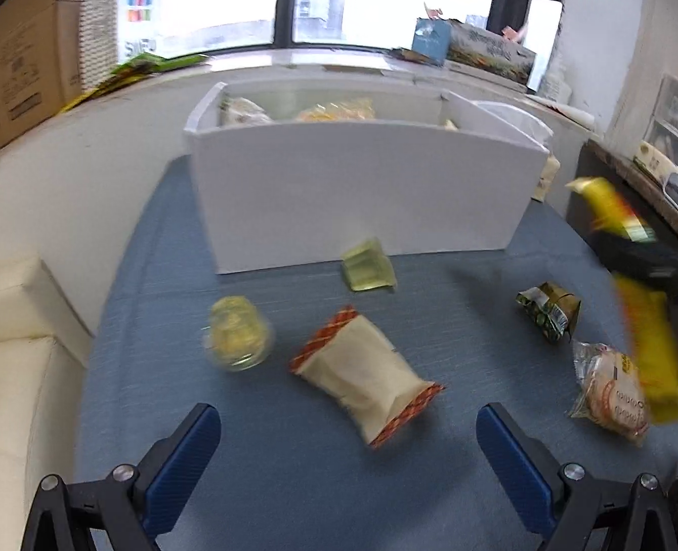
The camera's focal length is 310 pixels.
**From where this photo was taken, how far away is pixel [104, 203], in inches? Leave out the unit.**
16.9

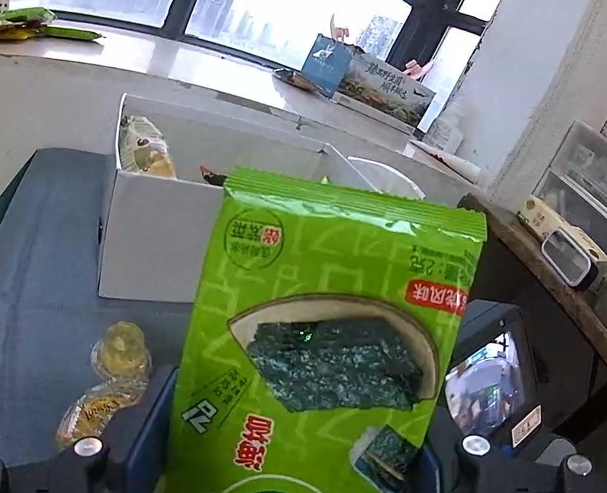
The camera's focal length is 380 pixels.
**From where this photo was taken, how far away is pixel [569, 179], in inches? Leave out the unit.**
33.1

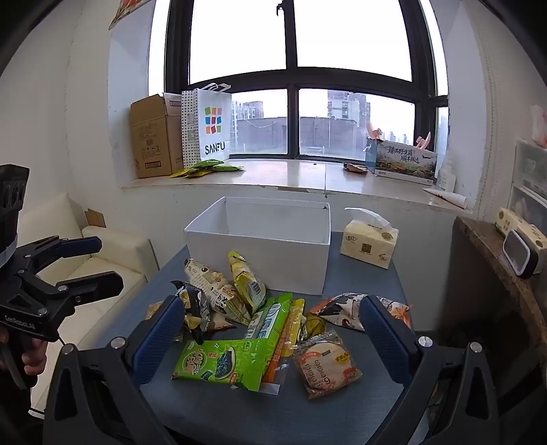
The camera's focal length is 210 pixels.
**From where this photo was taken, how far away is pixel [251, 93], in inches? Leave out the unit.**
38.9

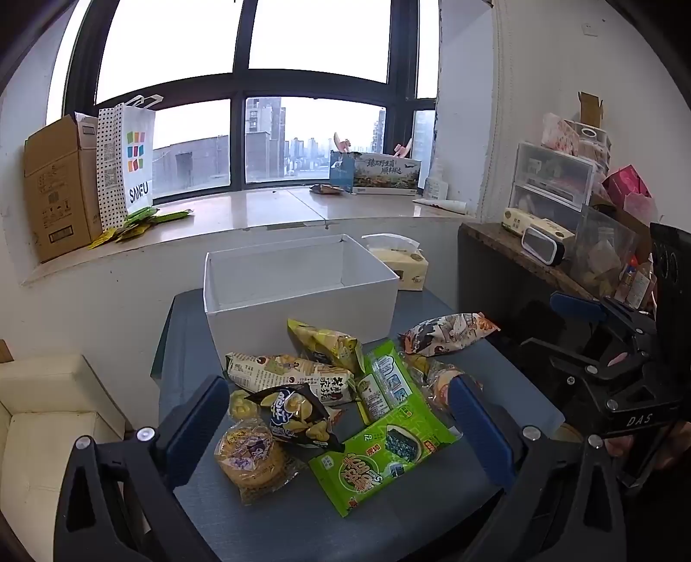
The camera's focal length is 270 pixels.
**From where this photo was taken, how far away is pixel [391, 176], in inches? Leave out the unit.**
36.9

